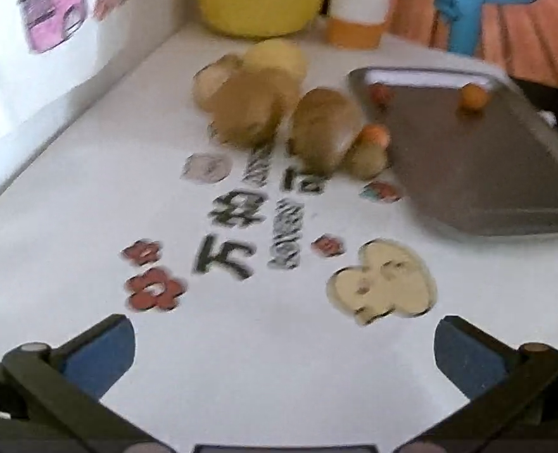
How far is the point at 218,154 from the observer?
35.1 cm

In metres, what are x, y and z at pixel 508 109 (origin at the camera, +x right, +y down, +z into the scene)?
(0.263, -0.132, 0.480)

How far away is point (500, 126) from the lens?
1.462 ft

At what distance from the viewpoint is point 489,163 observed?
15.11 inches

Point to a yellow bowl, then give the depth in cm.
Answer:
(259, 4), 52.7 cm

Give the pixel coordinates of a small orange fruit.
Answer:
[374, 134]

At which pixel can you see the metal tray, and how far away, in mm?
(503, 172), 376 mm

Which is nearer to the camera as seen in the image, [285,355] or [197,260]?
[285,355]

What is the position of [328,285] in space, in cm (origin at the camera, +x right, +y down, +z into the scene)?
(2.7, 3.2, 25.3)

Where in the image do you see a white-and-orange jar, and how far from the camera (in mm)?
[358, 11], 553 mm

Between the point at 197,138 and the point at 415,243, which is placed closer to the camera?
the point at 415,243

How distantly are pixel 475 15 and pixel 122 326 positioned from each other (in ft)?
3.194

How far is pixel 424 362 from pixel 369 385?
0.033 m

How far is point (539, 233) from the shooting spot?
0.958ft

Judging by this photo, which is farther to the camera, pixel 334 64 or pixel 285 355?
pixel 334 64

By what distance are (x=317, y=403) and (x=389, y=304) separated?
76 mm

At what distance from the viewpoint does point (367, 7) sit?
0.548m

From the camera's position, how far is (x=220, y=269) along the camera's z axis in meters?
0.254

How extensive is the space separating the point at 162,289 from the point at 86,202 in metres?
0.092

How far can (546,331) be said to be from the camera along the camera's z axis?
0.778 ft

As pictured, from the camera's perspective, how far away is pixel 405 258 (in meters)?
0.278
